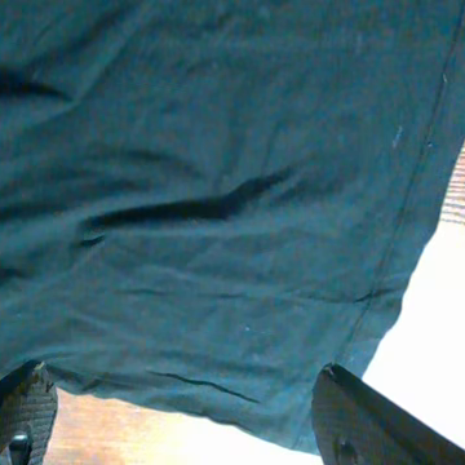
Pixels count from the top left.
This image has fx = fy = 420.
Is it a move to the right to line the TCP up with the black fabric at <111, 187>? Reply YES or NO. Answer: NO
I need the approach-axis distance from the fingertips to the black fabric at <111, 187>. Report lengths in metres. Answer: around 0.162 m
